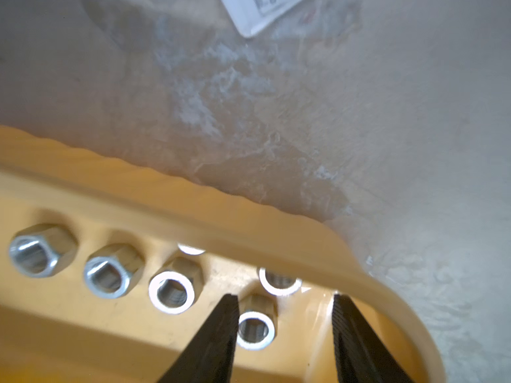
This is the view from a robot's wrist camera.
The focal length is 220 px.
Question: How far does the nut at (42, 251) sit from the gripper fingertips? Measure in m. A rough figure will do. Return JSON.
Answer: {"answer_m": 0.14}

